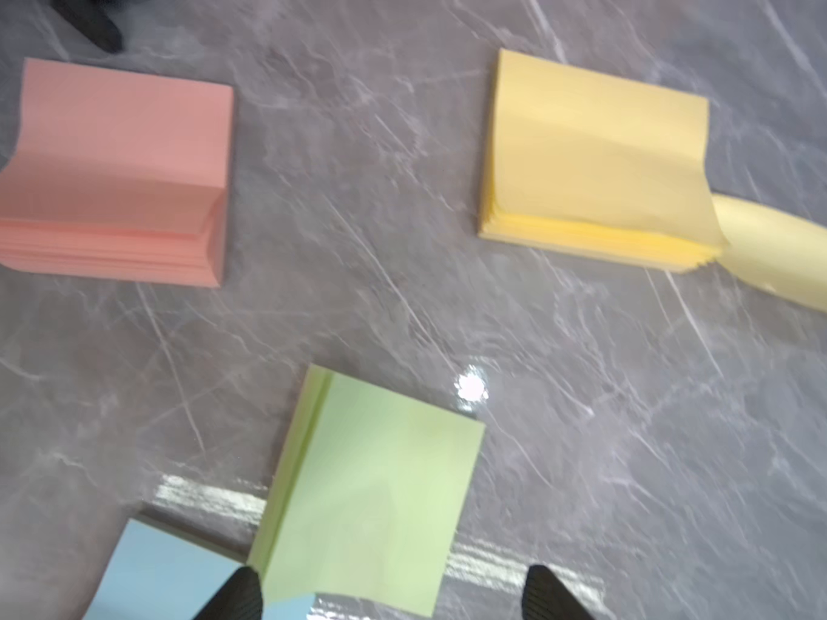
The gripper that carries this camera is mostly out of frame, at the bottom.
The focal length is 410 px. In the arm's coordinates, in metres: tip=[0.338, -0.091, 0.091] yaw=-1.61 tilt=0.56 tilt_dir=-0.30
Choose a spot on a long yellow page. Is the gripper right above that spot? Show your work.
Long yellow page: pixel (796, 258)
Spot straight below the gripper: (369, 510)
Offset right in the picture ≈ 0.206 m
Offset up in the picture ≈ 0.100 m
Picture right, in the arm's axes = (cos(yaw), sin(yaw)) = (cos(-1.61), sin(-1.61)) = (-0.039, -0.999)
Picture up, in the arm's axes = (-sin(yaw), cos(yaw)) = (0.999, -0.039)
Move = offset right · picture right + offset up · picture up = 0.206 · (-0.039, -0.999) + 0.100 · (0.999, -0.039) = (0.092, -0.210) m
Goal = tip + move = (0.338, -0.091) + (0.092, -0.210) = (0.430, -0.301) m
Distance to move = √(0.092² + (-0.210)²) = 0.229 m
Lined up (within 0.02 m)? 0.229 ≥ 0.02, so no
